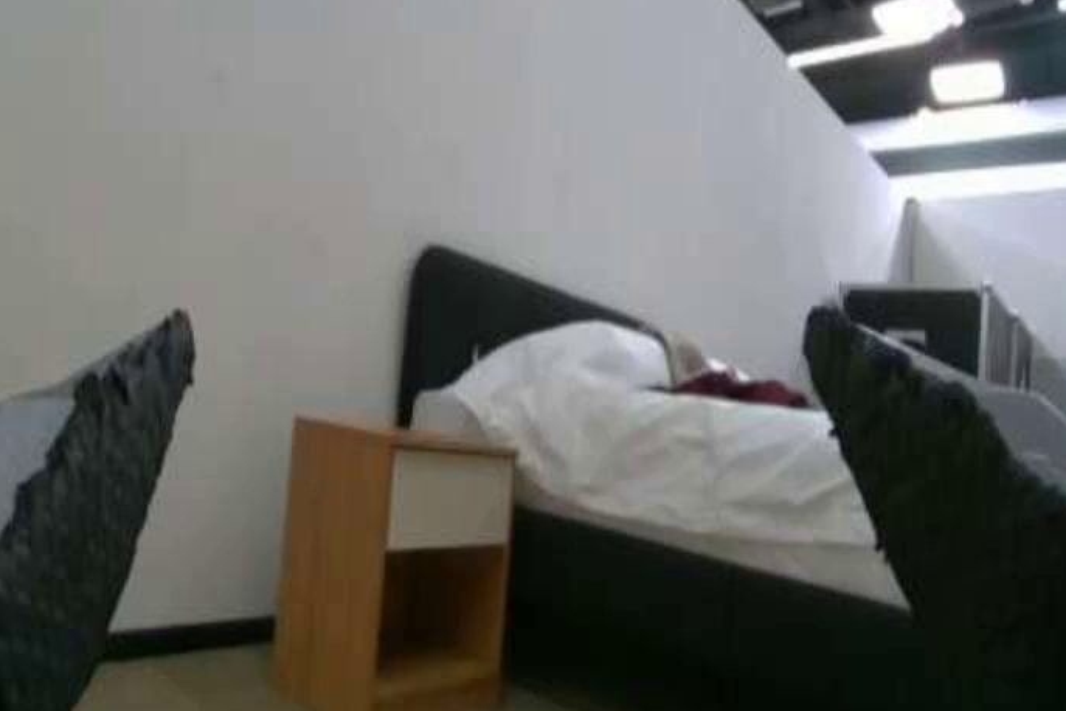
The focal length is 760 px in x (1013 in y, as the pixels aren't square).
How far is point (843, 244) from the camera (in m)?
3.938
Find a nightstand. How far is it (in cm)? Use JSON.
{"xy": [396, 516], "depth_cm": 138.0}
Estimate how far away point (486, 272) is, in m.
2.135
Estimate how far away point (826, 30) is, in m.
5.643
